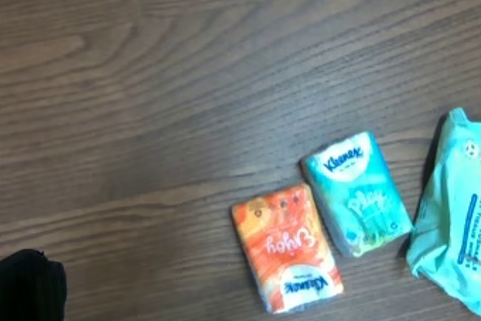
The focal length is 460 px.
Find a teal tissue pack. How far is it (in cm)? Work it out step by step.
Location: (347, 171)
Opposite edges: (335, 143), (378, 246)
Apparent size = √((378 - 335)² + (246 - 143)²) = 112 px
Real size ≈ 7.3 cm
Distance = focal length · real size / apparent size = 460 · 7.3 / 112 = 30.0 cm
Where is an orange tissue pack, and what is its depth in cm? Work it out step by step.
Location: (277, 221)
Opposite edges: (268, 194), (306, 305)
Apparent size = √((306 - 268)² + (305 - 194)²) = 117 px
Real size ≈ 7.4 cm
Distance = focal length · real size / apparent size = 460 · 7.4 / 117 = 29.1 cm
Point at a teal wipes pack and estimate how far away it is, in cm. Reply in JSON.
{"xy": [478, 191], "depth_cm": 31.5}
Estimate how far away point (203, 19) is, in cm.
34.1
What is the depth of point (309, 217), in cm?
29.3
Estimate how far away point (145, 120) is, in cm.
32.5
